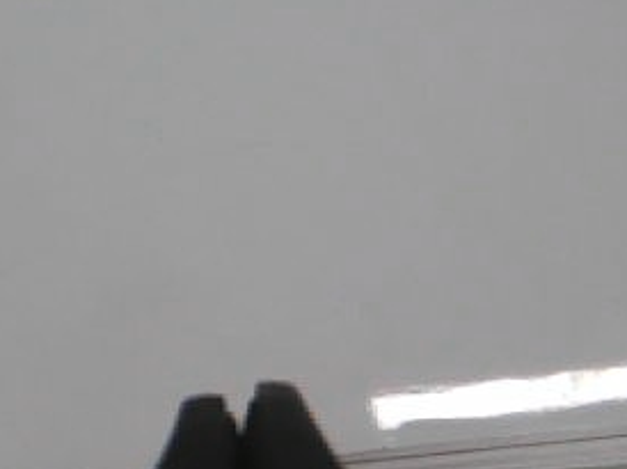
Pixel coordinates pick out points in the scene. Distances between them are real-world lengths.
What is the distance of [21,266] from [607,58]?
0.175 meters

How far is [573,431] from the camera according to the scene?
297 mm

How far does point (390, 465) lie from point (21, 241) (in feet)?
0.402

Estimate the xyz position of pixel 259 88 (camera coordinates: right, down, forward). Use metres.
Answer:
(-0.015, -0.042, 0.321)

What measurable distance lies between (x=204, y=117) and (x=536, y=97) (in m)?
0.093

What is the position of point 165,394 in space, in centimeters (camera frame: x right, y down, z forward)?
(-4.1, 4.4, 31.2)

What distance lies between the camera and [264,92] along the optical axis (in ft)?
1.050

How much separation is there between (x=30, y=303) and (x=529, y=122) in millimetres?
150

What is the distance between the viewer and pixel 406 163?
0.312 m

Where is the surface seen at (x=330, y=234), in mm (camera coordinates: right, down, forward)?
(5, 0, 312)

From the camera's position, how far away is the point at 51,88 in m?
0.330

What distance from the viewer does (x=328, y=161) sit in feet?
1.032

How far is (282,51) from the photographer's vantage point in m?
0.321

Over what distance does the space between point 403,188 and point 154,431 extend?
3.78 inches

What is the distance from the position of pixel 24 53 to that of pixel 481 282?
0.151 metres

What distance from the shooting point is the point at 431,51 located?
1.034 feet

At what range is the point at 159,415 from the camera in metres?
0.311

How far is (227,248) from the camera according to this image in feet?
1.033
